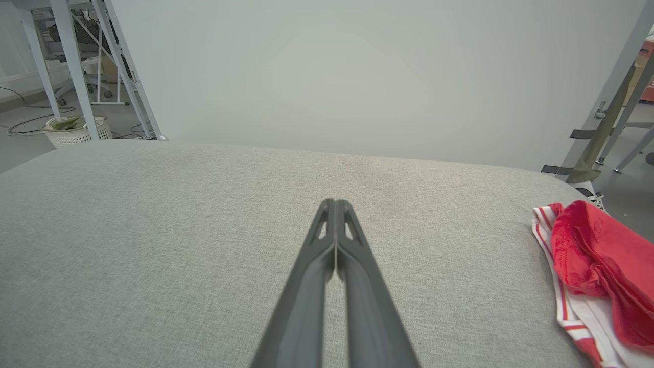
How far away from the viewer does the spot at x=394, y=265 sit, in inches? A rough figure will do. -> 10 in
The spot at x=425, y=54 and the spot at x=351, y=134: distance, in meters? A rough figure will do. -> 0.25 m
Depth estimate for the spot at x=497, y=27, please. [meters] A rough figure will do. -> 0.47 m
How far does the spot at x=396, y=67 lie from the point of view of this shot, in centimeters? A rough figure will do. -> 56 cm
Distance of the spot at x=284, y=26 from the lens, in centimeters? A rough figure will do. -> 57 cm
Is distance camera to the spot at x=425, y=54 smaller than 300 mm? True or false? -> false
